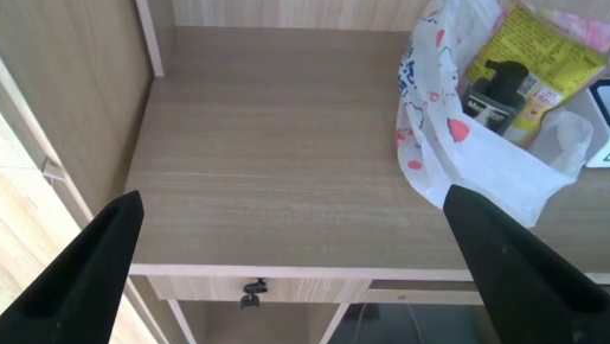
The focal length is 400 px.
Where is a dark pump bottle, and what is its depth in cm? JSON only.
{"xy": [494, 102], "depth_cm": 44.3}
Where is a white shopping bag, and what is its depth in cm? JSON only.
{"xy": [454, 152], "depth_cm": 43.2}
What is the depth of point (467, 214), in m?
0.117
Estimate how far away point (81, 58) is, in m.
0.396
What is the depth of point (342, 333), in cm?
107.4
